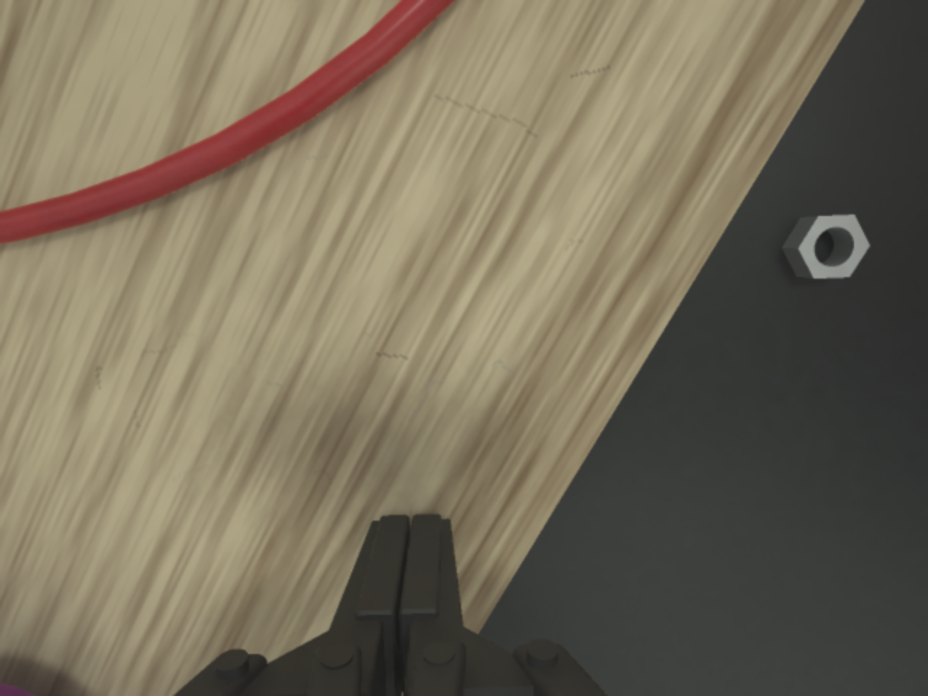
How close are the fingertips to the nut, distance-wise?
11.7 centimeters
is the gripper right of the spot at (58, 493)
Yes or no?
Yes
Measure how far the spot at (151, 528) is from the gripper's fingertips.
6.4 centimeters
